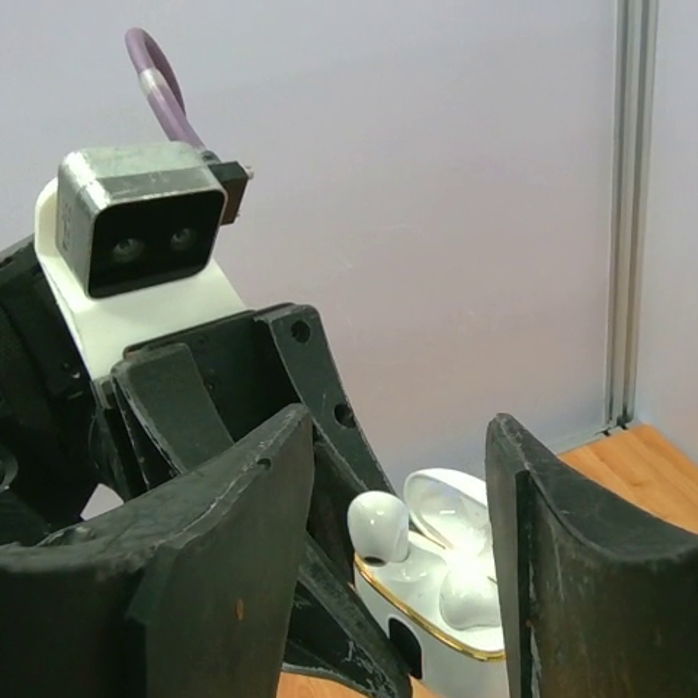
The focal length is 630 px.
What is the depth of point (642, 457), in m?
0.835
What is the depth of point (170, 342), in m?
0.196
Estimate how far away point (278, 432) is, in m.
0.127
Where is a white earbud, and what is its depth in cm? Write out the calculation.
Position in the image: (375, 509)
Edge pixels: (378, 490), (378, 562)
Apparent size = 562 - 490 = 72 px
Physical size ≈ 1.8 cm
Depth = focal length × physical size / apparent size = 630 × 1.8 / 72 = 15.8 cm
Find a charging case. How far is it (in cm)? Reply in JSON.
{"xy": [457, 658], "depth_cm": 15.3}
